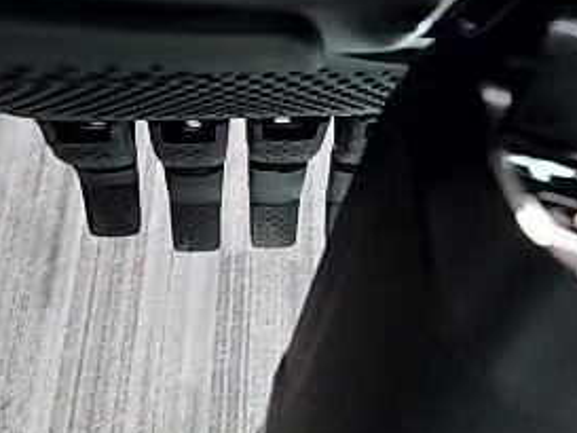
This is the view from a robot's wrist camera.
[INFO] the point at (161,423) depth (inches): 24
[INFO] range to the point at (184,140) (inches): 6
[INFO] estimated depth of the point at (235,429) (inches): 24
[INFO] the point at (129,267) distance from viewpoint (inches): 25
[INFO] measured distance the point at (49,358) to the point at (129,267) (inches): 4
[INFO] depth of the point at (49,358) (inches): 23
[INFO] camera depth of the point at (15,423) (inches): 22
